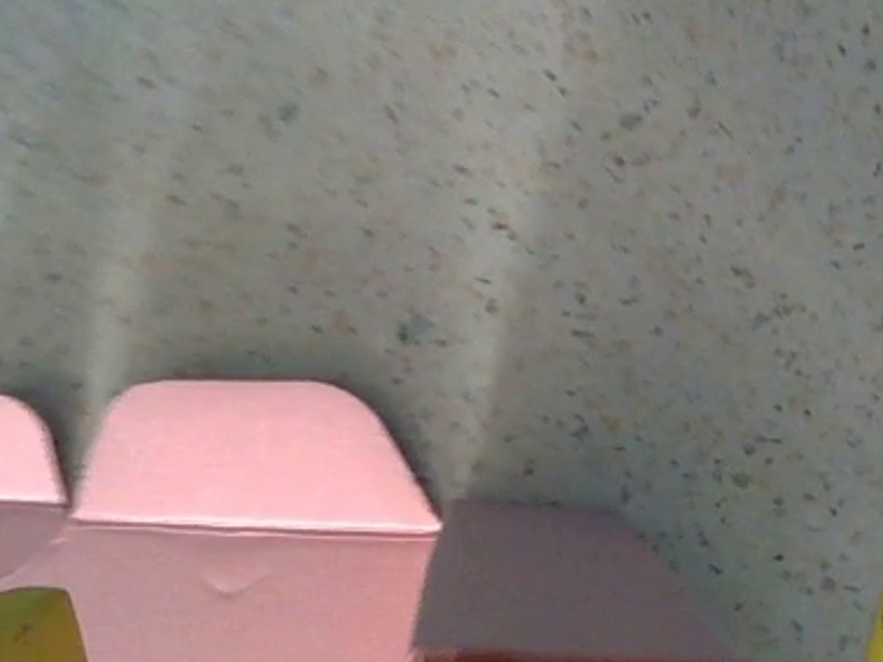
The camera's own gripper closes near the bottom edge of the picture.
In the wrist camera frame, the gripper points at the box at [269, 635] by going down.
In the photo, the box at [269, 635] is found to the left of the gripper.
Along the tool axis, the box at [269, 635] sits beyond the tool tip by 9.6 cm.
